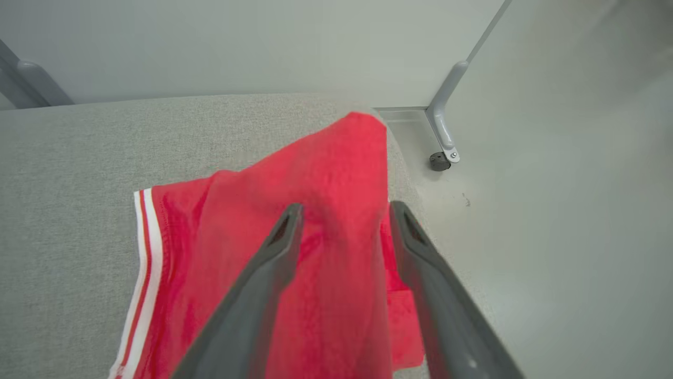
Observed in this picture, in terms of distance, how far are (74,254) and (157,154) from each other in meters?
0.116

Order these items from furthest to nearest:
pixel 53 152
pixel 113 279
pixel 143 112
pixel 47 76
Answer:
pixel 47 76, pixel 143 112, pixel 53 152, pixel 113 279

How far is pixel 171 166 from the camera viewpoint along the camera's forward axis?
26.9cm

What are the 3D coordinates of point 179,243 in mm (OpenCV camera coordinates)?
(-126, 45, 209)

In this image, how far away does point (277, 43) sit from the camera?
526 mm

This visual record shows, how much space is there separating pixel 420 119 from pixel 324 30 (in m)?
0.393

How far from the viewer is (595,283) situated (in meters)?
0.661

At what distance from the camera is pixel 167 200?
218mm

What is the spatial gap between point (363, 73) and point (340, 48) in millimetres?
93

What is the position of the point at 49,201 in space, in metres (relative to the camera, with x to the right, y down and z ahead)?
(-0.265, 0.013, 0.229)

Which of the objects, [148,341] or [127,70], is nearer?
[148,341]

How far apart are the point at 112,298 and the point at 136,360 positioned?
0.065 meters

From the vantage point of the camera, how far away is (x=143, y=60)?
501mm

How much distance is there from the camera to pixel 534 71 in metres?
1.306

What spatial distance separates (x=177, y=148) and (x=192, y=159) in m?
0.024

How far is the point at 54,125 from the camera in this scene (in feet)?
0.913

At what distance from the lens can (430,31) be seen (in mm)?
568

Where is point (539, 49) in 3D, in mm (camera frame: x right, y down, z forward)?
(1163, -791, 1440)

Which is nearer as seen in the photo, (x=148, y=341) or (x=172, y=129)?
(x=148, y=341)

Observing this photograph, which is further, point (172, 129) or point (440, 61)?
point (440, 61)

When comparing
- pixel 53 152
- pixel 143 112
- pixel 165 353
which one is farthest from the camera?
pixel 143 112

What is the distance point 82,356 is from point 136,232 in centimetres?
9.9

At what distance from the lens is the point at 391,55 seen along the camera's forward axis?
0.601 meters
